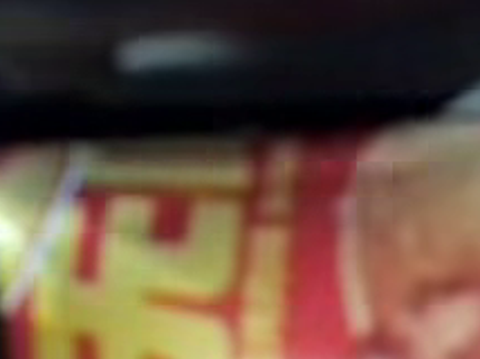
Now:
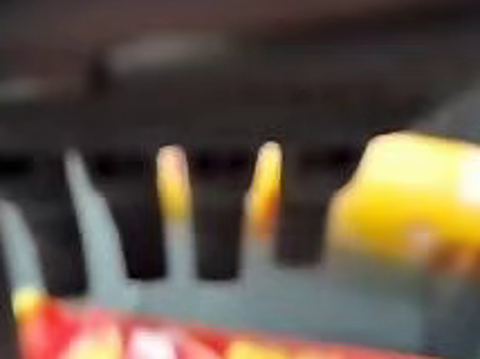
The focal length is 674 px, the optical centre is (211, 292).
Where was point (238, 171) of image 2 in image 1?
moved
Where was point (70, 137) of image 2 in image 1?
on the gripper
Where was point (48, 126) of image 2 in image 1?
on the gripper
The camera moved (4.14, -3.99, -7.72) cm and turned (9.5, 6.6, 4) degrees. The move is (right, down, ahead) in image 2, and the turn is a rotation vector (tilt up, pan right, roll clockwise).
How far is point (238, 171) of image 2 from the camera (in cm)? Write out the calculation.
Match in image 1: it moved, so can't triangulate
Depth by eye: about 10.8 cm
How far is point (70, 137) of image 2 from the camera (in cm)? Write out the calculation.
Match in image 1: it moves with the camera, so can't triangulate
Depth by eye: about 6.5 cm
